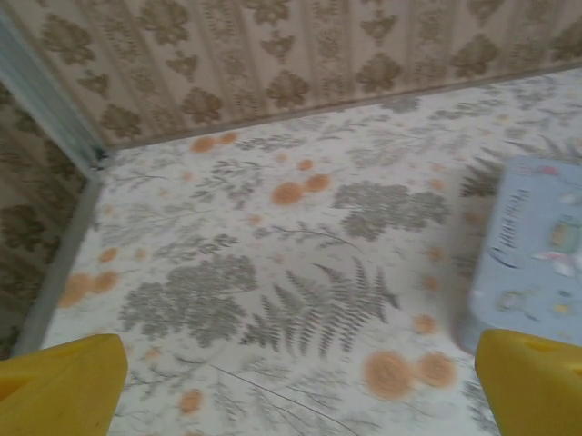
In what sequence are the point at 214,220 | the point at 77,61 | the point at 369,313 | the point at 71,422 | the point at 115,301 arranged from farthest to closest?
the point at 77,61 > the point at 214,220 > the point at 115,301 > the point at 369,313 > the point at 71,422

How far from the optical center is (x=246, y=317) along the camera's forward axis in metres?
0.357

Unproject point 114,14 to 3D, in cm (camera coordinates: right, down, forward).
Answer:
(-23.8, -26.9, 46.3)

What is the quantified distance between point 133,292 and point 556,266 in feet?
1.328

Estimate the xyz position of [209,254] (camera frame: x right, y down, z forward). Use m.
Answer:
(-0.099, 0.042, 0.414)

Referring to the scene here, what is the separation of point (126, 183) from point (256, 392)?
365 mm

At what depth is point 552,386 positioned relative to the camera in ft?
0.223

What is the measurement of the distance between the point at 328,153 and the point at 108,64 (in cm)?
34.8

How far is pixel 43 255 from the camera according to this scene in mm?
503

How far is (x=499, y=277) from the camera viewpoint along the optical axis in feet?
0.850

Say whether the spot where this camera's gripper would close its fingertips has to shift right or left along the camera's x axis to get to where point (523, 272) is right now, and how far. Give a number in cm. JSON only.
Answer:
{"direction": "right", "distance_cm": 16.7}

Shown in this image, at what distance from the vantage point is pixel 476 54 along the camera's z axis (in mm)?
520

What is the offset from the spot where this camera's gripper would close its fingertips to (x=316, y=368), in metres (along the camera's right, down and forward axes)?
(0.018, 0.100, 0.222)

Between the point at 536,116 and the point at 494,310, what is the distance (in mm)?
340

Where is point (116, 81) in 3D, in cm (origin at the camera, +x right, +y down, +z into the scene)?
(-27.0, -20.9, 53.5)

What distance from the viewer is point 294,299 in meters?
0.360

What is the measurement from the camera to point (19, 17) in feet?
1.510

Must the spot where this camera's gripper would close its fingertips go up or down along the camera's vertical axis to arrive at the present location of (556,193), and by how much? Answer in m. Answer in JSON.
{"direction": "up", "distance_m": 0.056}

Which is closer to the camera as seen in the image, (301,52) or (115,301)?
(115,301)

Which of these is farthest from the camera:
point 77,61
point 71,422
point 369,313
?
point 77,61

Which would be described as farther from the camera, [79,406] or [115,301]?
[115,301]

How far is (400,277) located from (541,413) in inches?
11.39

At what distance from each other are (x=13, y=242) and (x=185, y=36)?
1.182 ft

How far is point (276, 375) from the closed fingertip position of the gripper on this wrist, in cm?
24.9

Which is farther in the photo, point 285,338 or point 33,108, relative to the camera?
point 33,108

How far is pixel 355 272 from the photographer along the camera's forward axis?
36.6 cm

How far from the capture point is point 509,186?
1.004 ft
